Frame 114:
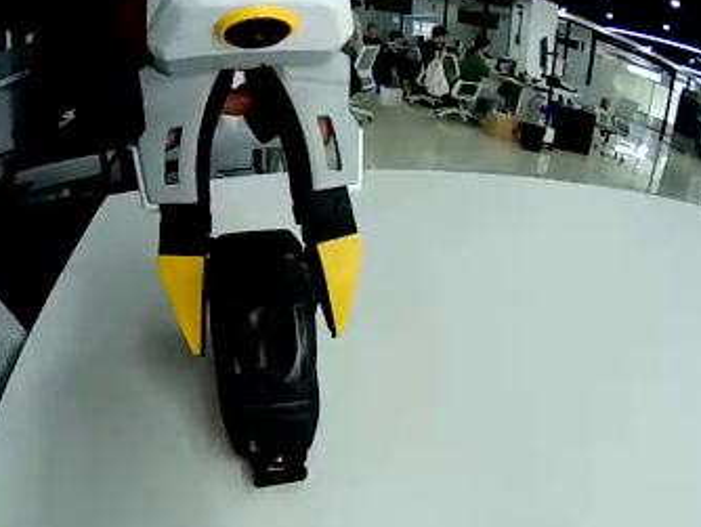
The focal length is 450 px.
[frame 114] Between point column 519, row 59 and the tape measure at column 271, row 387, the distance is 19 ft.
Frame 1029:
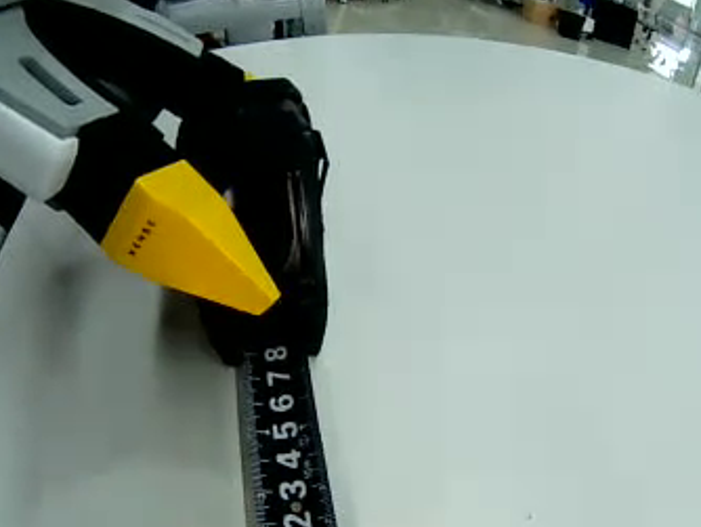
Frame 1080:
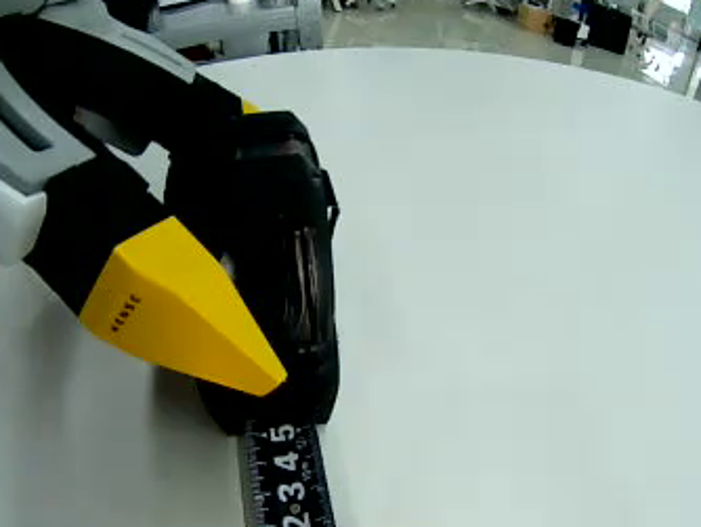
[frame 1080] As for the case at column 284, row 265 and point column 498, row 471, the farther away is point column 498, row 471.
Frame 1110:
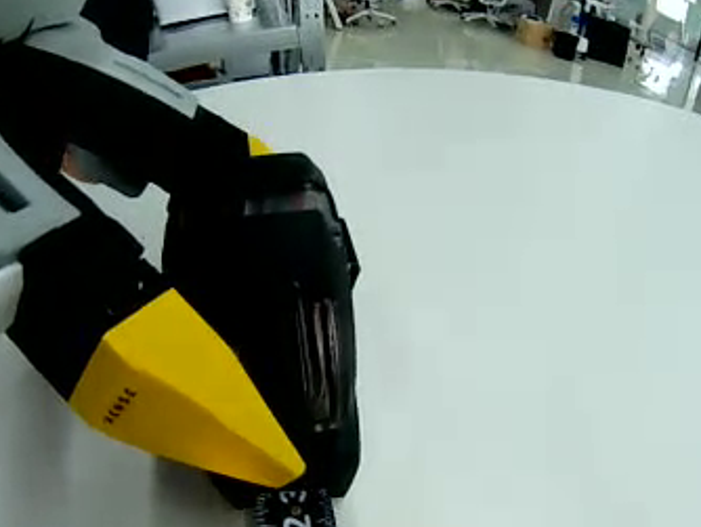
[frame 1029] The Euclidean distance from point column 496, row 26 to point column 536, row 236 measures 12 ft.
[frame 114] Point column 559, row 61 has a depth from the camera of 16 ft.
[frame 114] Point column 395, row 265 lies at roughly 1 ft from the camera.
